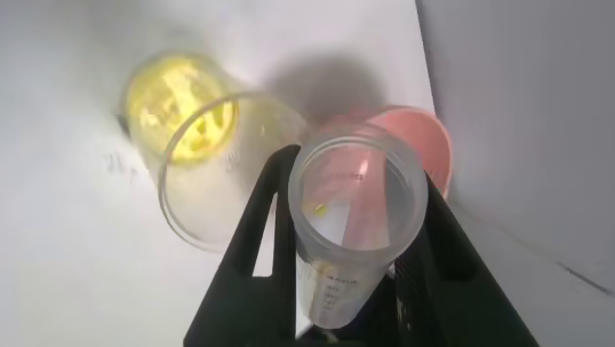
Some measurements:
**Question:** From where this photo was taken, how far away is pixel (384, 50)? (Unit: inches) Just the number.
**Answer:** 12.4

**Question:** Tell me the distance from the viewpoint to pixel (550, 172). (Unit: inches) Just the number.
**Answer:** 12.2

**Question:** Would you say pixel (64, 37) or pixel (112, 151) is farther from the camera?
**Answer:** pixel (112, 151)

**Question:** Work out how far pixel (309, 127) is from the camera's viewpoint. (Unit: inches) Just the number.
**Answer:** 11.9

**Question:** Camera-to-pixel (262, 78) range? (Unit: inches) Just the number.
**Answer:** 10.5

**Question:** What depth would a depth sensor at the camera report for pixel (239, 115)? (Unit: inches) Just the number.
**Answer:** 10.4

